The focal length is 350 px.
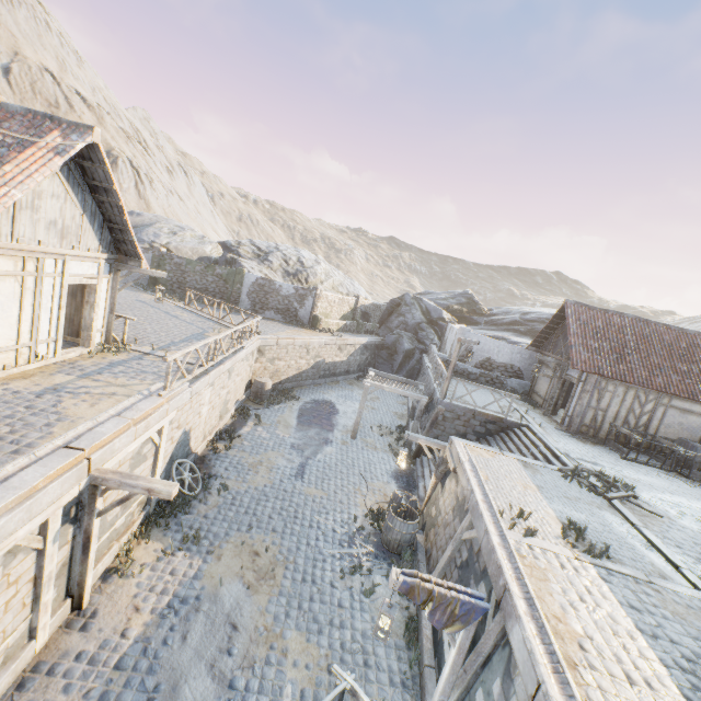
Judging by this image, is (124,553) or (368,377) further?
(368,377)

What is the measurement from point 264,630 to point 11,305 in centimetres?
919

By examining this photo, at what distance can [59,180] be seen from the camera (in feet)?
27.6

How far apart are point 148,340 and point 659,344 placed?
2300 cm

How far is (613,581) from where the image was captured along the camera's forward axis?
257 inches

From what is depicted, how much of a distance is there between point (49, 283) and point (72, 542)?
6.39 metres

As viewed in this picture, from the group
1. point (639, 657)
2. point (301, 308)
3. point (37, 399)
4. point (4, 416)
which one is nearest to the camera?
point (639, 657)

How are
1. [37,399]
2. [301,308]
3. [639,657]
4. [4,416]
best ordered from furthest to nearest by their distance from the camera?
[301,308], [37,399], [4,416], [639,657]

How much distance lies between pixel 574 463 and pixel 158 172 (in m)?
72.3

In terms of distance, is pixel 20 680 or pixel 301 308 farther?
pixel 301 308

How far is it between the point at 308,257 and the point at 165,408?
3212cm

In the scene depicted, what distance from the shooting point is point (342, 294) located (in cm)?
3859

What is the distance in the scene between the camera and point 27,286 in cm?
838

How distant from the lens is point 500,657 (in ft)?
18.0

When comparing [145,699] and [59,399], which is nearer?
[145,699]

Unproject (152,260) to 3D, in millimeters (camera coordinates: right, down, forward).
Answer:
(-14948, -6832, 26500)

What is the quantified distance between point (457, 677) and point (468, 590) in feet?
5.86

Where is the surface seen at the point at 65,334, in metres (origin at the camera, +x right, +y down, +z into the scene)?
(-9.47, -0.53, 11.63)

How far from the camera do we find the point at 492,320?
1439 inches

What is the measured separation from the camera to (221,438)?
562 inches

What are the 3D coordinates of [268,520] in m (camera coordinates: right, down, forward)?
(-2.45, 5.11, 10.52)

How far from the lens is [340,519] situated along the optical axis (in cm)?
1138

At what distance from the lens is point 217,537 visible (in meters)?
9.44
